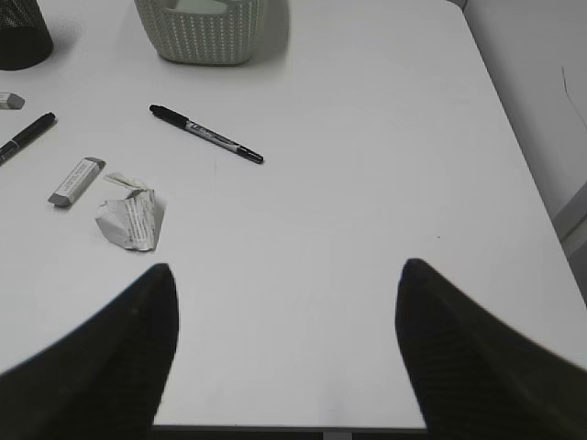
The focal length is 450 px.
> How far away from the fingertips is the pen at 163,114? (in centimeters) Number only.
40
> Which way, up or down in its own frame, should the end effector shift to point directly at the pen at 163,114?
down
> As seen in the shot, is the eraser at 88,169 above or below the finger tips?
above
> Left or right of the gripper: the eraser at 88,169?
left
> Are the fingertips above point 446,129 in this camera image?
no
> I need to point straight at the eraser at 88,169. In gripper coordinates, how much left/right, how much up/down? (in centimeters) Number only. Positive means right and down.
(-18, 7)
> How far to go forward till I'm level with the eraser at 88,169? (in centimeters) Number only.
30
